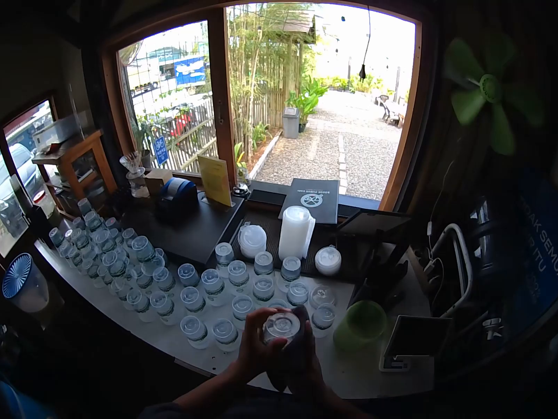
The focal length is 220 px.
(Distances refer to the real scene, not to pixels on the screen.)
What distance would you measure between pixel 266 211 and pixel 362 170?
320.4 centimetres

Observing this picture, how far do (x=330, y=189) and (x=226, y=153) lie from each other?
1.691ft

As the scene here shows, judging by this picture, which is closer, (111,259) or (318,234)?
(111,259)

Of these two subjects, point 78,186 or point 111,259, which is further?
point 78,186

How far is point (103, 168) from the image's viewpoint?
84.7 centimetres

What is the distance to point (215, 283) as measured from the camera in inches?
23.90

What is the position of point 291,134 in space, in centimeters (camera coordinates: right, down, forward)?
(29.9, -167.3, 460.2)

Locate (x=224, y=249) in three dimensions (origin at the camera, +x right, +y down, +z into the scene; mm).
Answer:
(-185, 136, 706)

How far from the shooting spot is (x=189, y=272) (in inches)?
23.92

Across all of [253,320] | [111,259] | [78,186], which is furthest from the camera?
[78,186]

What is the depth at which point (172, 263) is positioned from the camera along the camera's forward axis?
749 mm

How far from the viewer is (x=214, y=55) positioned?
641 mm

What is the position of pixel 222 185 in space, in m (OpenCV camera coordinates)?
(-0.223, -0.094, 0.828)

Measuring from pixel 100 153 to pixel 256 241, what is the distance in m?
0.937

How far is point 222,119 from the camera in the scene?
32.48 inches

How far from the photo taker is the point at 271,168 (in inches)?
139.24

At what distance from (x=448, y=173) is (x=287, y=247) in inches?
26.25

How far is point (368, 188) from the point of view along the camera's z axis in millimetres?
3259

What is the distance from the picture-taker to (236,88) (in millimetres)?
2672

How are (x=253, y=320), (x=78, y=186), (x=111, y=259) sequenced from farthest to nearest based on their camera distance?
(x=78, y=186)
(x=111, y=259)
(x=253, y=320)

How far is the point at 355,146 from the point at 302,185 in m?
3.956

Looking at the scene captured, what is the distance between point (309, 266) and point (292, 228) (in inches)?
7.16
